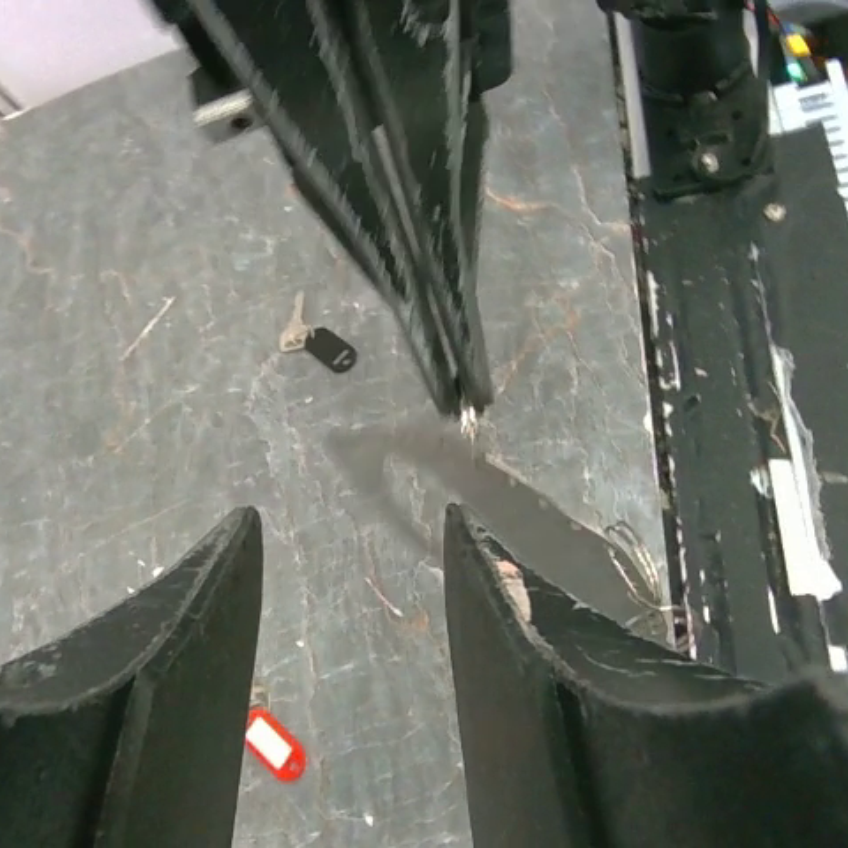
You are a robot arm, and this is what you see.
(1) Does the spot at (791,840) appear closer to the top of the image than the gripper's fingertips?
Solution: No.
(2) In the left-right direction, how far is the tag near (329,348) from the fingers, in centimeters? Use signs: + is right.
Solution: -1.8
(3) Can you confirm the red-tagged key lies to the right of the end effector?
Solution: No.
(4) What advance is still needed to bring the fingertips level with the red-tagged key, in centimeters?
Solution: 5.7
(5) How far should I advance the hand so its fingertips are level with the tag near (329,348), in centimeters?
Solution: 31.1
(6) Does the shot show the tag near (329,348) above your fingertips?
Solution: Yes.
